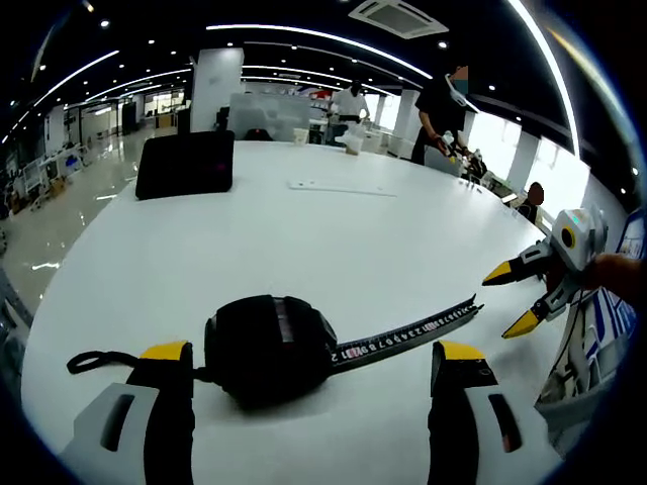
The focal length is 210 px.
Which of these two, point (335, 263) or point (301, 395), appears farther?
point (335, 263)

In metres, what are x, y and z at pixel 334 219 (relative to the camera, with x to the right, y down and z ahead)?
(0.027, -0.049, 0.390)

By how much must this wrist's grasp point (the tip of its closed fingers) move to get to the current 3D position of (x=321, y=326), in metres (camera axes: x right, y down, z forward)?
(-0.002, -0.010, 0.006)

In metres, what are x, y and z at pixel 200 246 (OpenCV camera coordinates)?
(-0.169, -0.001, 0.271)

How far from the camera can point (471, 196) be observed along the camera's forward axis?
3.022 ft

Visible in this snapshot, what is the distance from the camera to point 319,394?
0.150 m

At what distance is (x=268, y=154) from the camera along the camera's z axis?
28.47 inches

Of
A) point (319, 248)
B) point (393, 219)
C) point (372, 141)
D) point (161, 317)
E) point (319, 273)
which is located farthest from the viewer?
point (372, 141)

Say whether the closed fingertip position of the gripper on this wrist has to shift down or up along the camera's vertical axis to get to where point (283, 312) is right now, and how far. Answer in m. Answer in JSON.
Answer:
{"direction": "up", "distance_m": 0.021}

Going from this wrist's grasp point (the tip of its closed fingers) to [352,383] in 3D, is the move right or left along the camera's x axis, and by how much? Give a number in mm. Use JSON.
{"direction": "right", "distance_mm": 26}

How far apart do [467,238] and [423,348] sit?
395mm

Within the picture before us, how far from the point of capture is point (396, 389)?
158 mm

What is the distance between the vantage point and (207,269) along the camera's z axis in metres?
0.241

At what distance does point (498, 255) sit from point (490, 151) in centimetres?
624.9

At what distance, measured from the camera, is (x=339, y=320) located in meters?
0.217

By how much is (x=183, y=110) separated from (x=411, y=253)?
19.126 ft

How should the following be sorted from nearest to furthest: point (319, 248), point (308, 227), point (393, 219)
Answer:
point (319, 248) < point (308, 227) < point (393, 219)

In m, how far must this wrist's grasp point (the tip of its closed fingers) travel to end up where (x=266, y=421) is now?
0.092

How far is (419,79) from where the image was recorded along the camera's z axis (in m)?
4.124

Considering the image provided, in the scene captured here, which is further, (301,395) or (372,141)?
(372,141)

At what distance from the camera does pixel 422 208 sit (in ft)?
1.793

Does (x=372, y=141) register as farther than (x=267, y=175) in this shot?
Yes

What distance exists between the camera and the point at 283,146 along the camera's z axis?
883 mm

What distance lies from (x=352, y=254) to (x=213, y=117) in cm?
531.1

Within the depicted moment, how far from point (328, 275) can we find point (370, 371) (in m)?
0.133

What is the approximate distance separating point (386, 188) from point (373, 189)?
66mm

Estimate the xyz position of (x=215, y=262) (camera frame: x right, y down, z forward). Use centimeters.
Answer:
(-13.4, 2.0, 25.4)
